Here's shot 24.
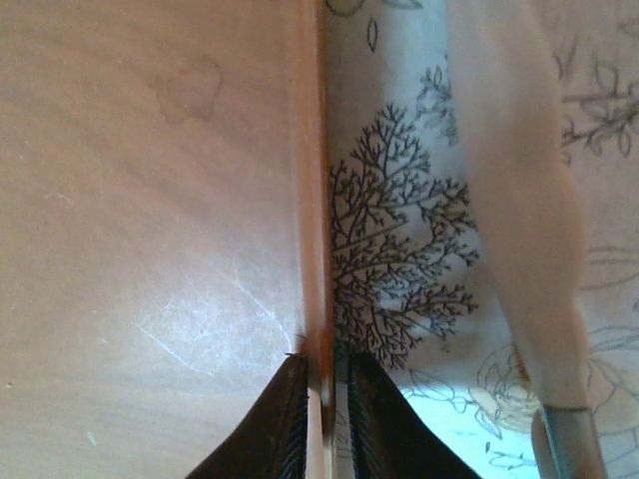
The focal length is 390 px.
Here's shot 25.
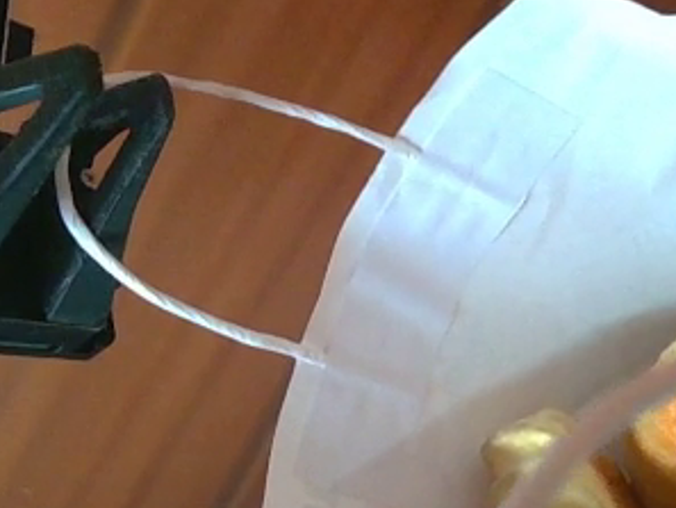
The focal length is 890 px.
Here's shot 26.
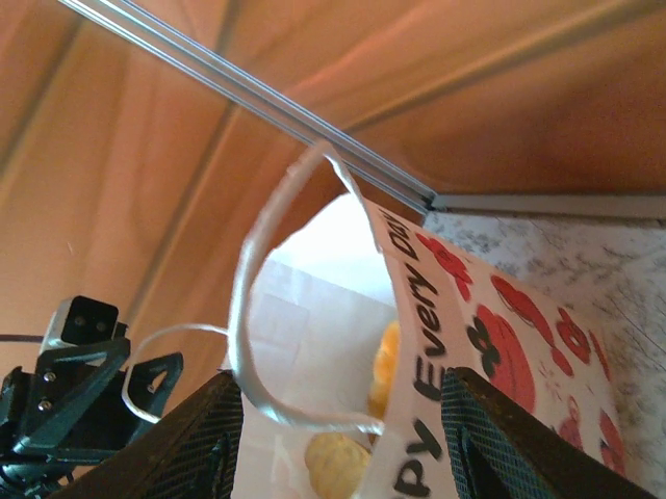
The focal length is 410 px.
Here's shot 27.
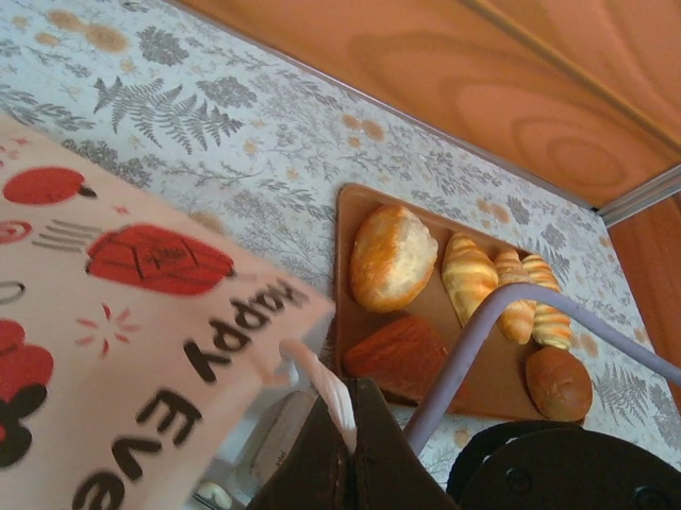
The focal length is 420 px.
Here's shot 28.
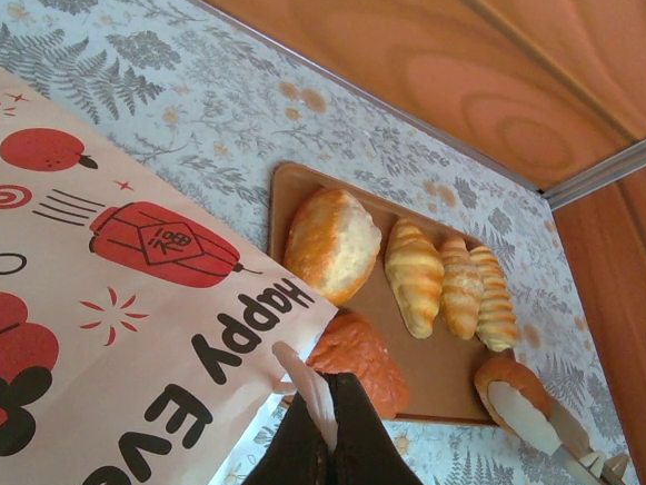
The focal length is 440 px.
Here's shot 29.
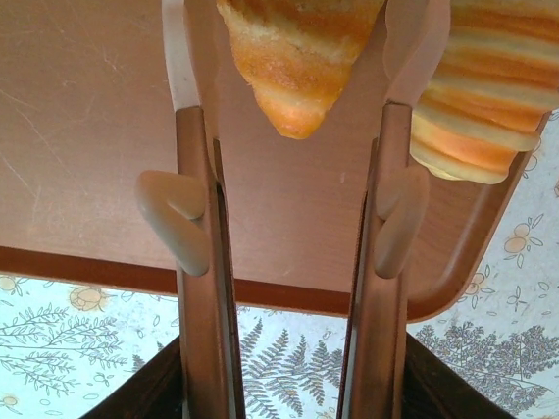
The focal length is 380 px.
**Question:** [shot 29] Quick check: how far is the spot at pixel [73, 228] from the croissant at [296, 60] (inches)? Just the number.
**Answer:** 5.7

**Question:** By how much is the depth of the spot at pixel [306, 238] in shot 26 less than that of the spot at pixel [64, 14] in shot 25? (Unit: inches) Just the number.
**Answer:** 8.6

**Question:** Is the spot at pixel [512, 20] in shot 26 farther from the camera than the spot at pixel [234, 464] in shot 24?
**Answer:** yes

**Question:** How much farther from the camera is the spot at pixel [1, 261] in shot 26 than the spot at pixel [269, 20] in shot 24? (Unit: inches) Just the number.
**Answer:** 16.9

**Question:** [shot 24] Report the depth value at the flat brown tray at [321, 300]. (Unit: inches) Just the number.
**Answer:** 3.5

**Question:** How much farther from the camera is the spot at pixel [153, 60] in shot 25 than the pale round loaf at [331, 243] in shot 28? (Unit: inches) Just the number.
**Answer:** 4.3

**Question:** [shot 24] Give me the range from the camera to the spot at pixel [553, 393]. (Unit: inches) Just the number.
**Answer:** 3.2

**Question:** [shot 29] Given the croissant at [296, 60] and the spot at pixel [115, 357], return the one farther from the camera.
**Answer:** spot at pixel [115, 357]

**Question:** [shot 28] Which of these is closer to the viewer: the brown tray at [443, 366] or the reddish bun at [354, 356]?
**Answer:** reddish bun

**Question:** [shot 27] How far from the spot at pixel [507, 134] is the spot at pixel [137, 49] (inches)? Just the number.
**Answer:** 24.6

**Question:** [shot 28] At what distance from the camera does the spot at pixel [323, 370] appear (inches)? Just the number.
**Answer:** 14.6

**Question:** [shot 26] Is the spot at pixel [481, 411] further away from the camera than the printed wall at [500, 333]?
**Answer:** no

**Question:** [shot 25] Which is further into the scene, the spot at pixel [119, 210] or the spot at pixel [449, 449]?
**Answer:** spot at pixel [449, 449]

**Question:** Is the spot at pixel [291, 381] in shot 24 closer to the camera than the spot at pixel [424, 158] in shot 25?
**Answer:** yes

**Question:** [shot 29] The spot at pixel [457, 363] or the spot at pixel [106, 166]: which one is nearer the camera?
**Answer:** spot at pixel [106, 166]

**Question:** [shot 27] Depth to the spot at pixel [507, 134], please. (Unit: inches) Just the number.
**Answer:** 30.6

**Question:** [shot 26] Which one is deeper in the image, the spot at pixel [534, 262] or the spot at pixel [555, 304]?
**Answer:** spot at pixel [534, 262]

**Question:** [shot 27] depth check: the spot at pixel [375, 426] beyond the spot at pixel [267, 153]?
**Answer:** no

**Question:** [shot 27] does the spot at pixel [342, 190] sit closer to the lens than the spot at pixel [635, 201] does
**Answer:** yes

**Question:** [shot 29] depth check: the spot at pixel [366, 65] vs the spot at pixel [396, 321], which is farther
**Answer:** spot at pixel [366, 65]

